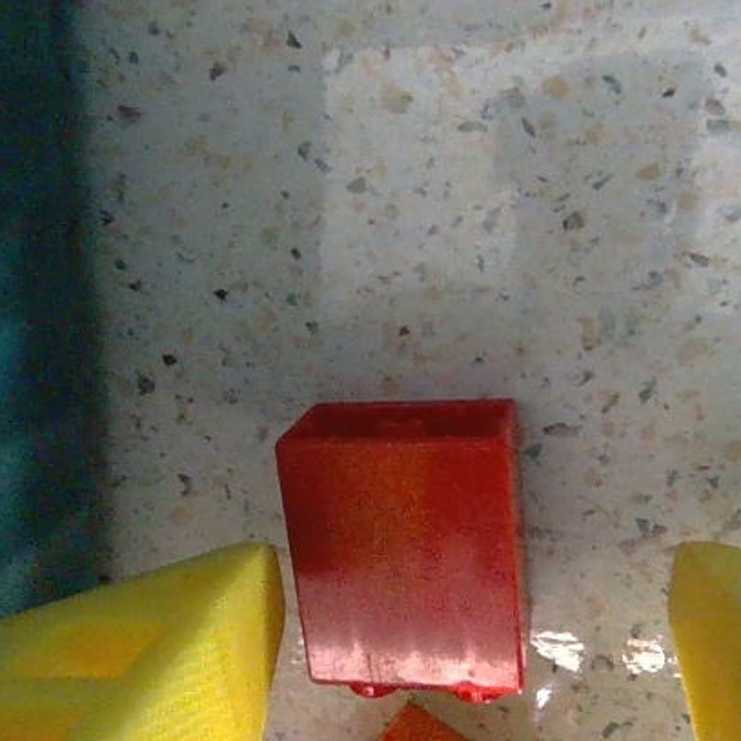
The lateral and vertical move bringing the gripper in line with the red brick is 1 centimeter left and 0 centimeters up.
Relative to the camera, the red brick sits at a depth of 10 centimeters.
